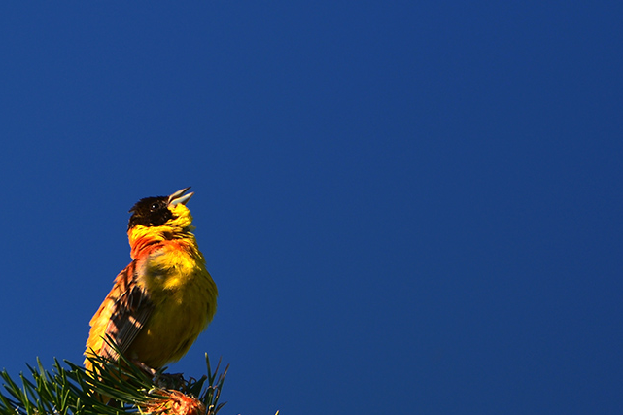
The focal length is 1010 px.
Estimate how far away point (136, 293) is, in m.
0.561
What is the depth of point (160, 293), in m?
0.565
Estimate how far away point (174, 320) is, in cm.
56.5
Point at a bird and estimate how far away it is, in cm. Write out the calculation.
Position in the image: (155, 290)
Opposite edges: (133, 363), (186, 189)
Span in the image = √((186 - 133)² + (363 - 189)²) = 182 px
True span ≈ 10.4 cm
Depth = focal length × true span / span in the image = 1010 × 10.4 / 182 = 57.7 cm
